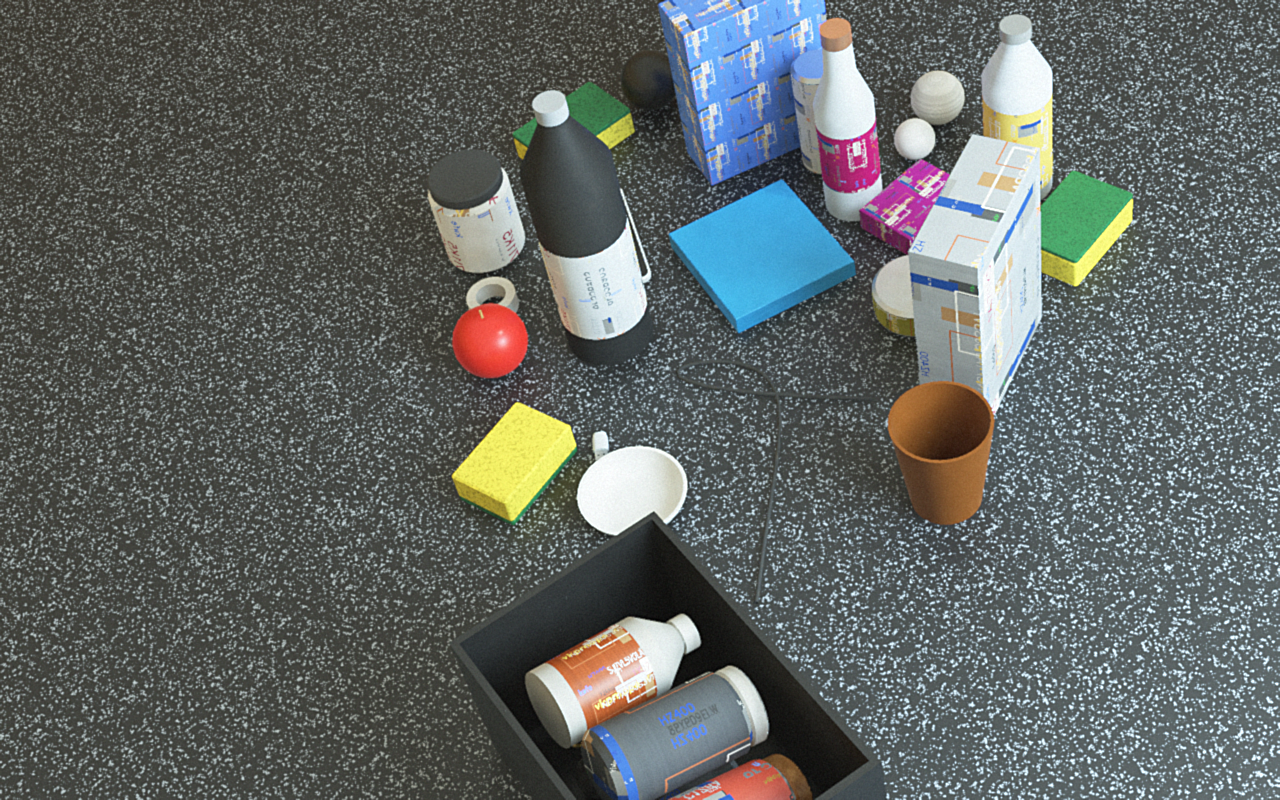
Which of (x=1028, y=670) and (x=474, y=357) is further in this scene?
(x=474, y=357)

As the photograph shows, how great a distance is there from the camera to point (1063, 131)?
2034 mm

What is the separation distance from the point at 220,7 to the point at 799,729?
133.9 cm

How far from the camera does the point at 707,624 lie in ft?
5.293

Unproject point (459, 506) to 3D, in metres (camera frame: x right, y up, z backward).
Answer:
(-0.173, -0.102, -1.844)

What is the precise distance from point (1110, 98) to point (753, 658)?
2.767ft

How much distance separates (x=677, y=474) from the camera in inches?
70.92

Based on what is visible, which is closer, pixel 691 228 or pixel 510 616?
pixel 510 616

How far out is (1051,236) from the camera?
1889 millimetres

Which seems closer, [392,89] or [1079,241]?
[1079,241]

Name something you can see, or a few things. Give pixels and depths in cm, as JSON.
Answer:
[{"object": "box", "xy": [904, 205], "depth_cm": 196.5}]

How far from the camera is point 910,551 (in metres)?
1.725

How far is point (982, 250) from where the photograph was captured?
64.47 inches

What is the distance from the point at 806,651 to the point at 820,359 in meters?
0.335

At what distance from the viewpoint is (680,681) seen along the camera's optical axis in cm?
167.4

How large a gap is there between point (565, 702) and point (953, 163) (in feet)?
2.708

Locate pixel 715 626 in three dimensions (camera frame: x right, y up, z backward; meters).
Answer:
(0.062, -0.187, -1.593)

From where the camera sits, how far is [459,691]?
5.607 feet
